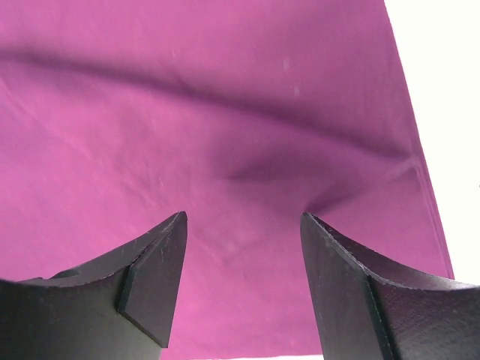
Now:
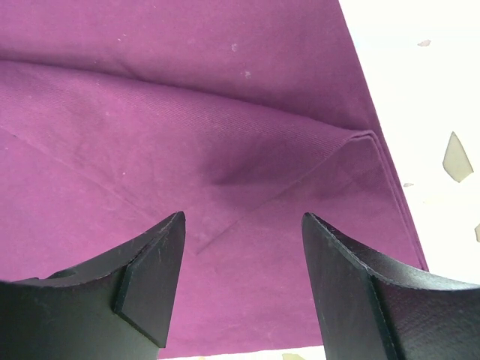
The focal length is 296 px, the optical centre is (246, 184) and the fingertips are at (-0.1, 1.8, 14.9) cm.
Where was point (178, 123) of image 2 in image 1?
[221, 136]
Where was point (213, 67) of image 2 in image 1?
[263, 83]
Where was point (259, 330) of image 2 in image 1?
[281, 336]
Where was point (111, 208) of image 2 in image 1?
[146, 213]
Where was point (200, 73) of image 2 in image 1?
[250, 88]
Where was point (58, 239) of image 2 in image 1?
[89, 239]
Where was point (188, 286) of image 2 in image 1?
[216, 291]
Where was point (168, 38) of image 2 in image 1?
[222, 54]
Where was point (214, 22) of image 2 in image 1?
[269, 42]
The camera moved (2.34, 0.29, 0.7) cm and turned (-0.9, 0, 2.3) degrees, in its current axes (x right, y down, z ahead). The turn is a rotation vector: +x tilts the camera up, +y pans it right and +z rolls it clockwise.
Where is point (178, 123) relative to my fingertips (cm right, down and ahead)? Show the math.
Same point in image 1: (221, 136)
Lens distortion: small
With the camera's turn undone = (221, 136) rotated by (0.9, 0, -2.3) degrees = (219, 132)
Disparity in x = 219 - 178 = 41 px
Pixels from centre = 219 - 246 = -27 px
Depth = (focal length × move right - pixels from centre × move ahead) / disparity = (296 × 2.34 - (-27) × 0.7) / 41 = (692.64 - (-18.9)) / 41 = 711.54 / 41 = 17.4 cm
Right of the camera = (x - centre x) × depth / focal length = (178 - 246) × 17.4 / 296 = -4.0 cm
Down from the camera = (y - centre y) × depth / focal length = (123 - 184) × 17.4 / 296 = -3.6 cm
Offset = (right, down, depth) - fingertips = (-4.0, -3.6, 17.4) - (-0.1, 1.8, 14.9) = (-3.9, -5.4, 2.5) cm
Would the fingertips close on that exact spot? no
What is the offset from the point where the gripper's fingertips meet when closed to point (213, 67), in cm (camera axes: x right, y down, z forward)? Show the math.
Same point in image 1: (263, 83)
Lens distortion: small
With the camera's turn undone = (263, 83) rotated by (0.9, 0, -2.3) degrees = (259, 77)
Disparity in x = 259 - 213 = 46 px
Pixels from centre = 259 - 246 = 13 px
Depth = (focal length × move right - pixels from centre × move ahead) / disparity = (296 × 2.34 - 13 × 0.7) / 46 = (692.64 - 9.1) / 46 = 683.54 / 46 = 14.9 cm
Right of the camera = (x - centre x) × depth / focal length = (213 - 246) × 14.9 / 296 = -1.7 cm
Down from the camera = (y - centre y) × depth / focal length = (67 - 184) × 14.9 / 296 = -5.9 cm
Offset = (right, down, depth) - fingertips = (-1.7, -5.9, 14.9) - (-0.1, 1.8, 14.9) = (-1.6, -7.7, 0.0) cm
Would the fingertips close on that exact spot? no
